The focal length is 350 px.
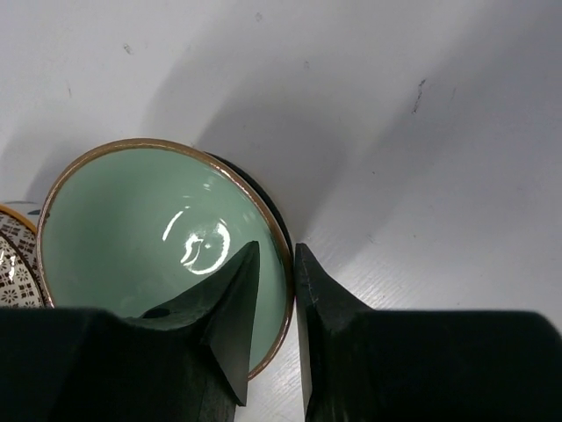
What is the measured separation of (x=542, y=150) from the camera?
0.177 metres

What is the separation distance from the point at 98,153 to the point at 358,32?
0.145m

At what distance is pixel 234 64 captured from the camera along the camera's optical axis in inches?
8.09

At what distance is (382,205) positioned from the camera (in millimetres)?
200

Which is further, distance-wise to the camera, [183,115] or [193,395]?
[183,115]

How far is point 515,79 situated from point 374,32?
76 millimetres

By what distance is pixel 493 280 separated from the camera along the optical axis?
193 mm

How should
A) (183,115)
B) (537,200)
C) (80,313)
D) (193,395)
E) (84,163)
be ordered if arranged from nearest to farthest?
(80,313)
(193,395)
(84,163)
(537,200)
(183,115)

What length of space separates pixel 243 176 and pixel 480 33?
0.491 feet

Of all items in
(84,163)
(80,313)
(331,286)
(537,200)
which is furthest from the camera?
(537,200)

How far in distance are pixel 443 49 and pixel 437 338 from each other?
0.617 feet

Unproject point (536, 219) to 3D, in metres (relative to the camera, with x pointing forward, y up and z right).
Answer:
(0.183, -0.005, 0.134)

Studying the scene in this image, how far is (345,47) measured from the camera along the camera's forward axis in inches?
7.47

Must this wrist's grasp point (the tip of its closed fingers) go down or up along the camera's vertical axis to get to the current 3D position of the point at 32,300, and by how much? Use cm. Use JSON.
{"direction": "down", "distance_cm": 3.0}

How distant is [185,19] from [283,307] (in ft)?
0.585

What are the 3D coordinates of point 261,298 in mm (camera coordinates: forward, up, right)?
(157, -40, -12)

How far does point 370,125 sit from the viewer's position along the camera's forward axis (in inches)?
7.64

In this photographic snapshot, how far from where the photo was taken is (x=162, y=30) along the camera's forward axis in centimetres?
21.2

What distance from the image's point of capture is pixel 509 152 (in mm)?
180

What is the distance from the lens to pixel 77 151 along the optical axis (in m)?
0.242

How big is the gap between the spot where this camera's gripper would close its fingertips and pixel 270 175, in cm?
7.5

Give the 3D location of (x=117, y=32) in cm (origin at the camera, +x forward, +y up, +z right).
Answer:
(21.9, 11.3, -10.9)

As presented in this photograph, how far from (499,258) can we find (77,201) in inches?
8.56

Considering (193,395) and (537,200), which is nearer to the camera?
(193,395)

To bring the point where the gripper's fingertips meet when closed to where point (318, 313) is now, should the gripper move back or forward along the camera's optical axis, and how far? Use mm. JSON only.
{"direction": "back", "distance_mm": 75}

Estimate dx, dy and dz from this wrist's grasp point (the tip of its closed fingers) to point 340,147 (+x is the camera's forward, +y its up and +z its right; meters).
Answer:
(0.051, 0.054, 0.036)

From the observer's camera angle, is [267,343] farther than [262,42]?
No
